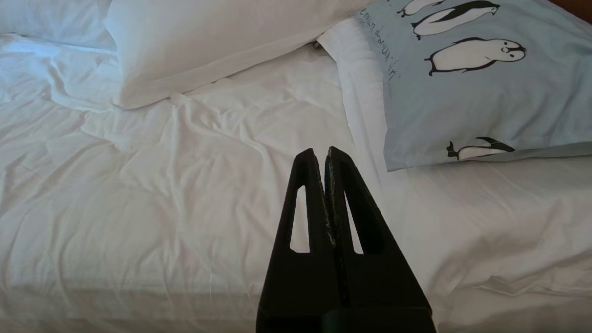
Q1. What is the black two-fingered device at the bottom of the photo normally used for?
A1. Gripping and picking up objects

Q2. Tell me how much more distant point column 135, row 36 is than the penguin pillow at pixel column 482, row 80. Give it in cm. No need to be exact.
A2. about 38cm

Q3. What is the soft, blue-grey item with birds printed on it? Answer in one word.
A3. Pillow

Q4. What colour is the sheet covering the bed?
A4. The sheet is white.

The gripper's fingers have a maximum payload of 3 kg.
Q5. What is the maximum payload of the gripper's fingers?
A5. The maximum payload is 3 kg.

